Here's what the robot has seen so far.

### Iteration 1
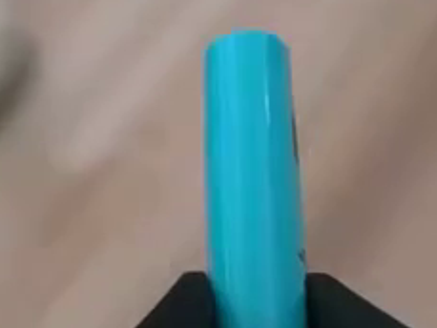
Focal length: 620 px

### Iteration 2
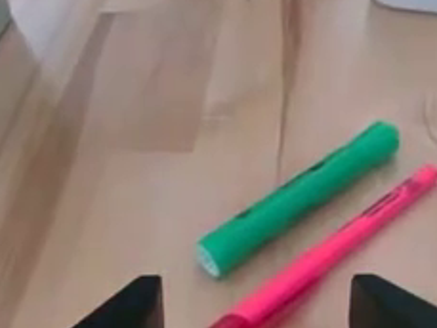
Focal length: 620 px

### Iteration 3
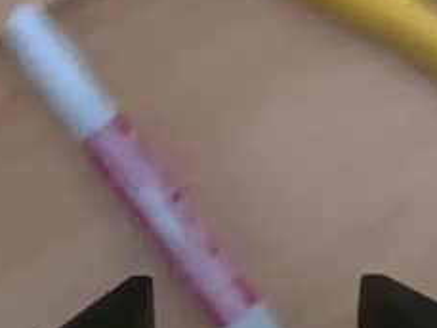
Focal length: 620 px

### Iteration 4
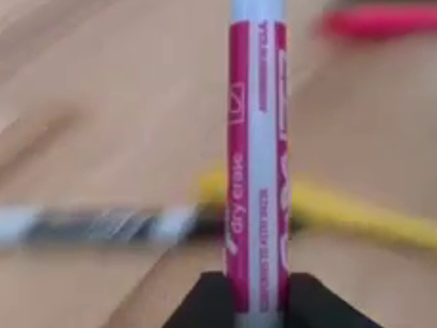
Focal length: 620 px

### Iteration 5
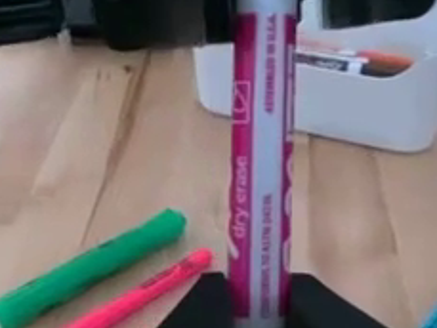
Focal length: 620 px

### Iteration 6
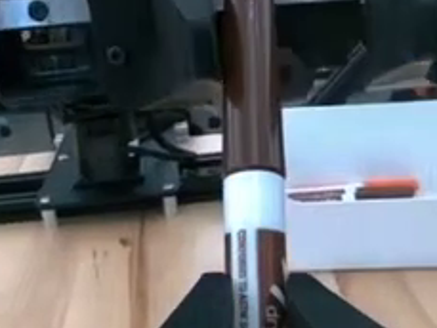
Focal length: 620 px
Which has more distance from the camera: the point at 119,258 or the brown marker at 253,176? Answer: the point at 119,258
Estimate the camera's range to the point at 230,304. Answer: 9.0 cm
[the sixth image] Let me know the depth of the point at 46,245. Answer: 50.4 cm
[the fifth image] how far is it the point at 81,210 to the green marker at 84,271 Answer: 6.9 cm
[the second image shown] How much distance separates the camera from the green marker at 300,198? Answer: 28.7 cm
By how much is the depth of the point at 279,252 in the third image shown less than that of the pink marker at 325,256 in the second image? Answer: 12.7 cm
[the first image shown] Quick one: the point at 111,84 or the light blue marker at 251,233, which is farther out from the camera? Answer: the point at 111,84
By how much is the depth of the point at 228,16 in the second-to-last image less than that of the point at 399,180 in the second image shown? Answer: 20.4 cm
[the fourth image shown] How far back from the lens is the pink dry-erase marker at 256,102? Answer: 10.2 cm
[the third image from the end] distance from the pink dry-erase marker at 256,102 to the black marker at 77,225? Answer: 15.9 cm
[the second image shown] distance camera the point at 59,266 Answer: 29.0 cm
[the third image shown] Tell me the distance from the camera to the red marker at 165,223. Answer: 13.5 cm
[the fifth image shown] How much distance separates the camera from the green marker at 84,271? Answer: 32.5 cm
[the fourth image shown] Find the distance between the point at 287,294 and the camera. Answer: 9.7 cm
